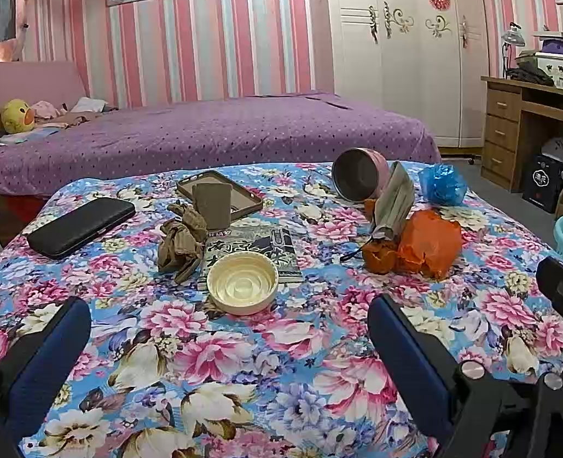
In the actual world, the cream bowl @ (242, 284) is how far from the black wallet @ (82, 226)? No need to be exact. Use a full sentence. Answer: A string stretched from the cream bowl @ (242, 284) to the black wallet @ (82, 226) would measure 24 centimetres.
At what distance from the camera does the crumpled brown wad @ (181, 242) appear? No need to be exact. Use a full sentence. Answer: In camera coordinates, the crumpled brown wad @ (181, 242) has a depth of 31 centimetres.
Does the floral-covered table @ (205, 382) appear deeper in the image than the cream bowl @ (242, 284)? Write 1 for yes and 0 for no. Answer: 0
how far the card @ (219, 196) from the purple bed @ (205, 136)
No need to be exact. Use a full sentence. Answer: The card @ (219, 196) and the purple bed @ (205, 136) sit about 80 centimetres from each other.
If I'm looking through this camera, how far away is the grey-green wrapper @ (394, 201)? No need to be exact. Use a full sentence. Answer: The grey-green wrapper @ (394, 201) appears at a camera distance of 34 centimetres.
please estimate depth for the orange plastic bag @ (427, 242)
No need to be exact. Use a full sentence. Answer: The camera sees the orange plastic bag @ (427, 242) at a depth of 32 centimetres.
